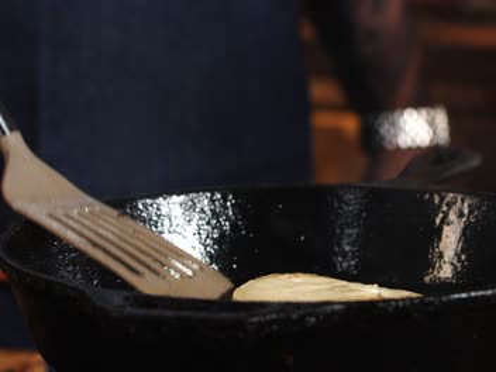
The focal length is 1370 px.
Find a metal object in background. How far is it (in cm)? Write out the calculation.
Position in the image: (406, 128)
Endpoints: (362, 133), (448, 124)
Apparent size = √((448 − 362)² + (133 − 124)²) = 86 px
Real size ≈ 8.1 cm
Depth = focal length × real size / apparent size = 1370 × 8.1 / 86 = 129.0 cm
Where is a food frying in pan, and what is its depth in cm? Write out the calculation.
Position in the image: (313, 289)
Endpoints: (237, 288), (420, 295)
Apparent size = √((420 − 237)² + (295 − 288)²) = 183 px
Real size ≈ 9.0 cm
Depth = focal length × real size / apparent size = 1370 × 9.0 / 183 = 67.4 cm
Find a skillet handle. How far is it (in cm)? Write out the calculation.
Position in the image: (437, 166)
Endpoints: (385, 182), (478, 154)
Apparent size = √((478 − 385)² + (182 − 154)²) = 97 px
Real size ≈ 5.6 cm
Depth = focal length × real size / apparent size = 1370 × 5.6 / 97 = 79.1 cm
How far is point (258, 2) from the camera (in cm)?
128.3
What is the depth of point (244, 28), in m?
1.26
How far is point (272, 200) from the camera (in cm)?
76.7
